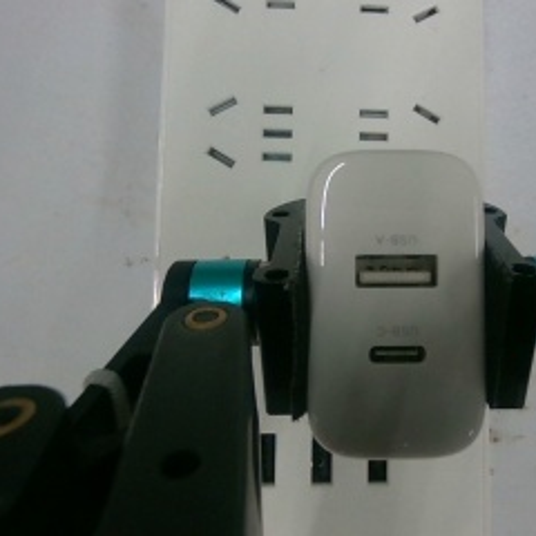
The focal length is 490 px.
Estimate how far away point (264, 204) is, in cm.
12.4
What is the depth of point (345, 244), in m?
0.092
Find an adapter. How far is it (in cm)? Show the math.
Position in the image: (396, 199)
Edges: (395, 152), (395, 456)
Apparent size = 456 - 152 = 304 px
Real size ~ 5.8 cm
Distance from the camera = focal length * real size / apparent size = 490 * 5.8 / 304 = 9.3 cm
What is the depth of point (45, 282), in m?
0.147
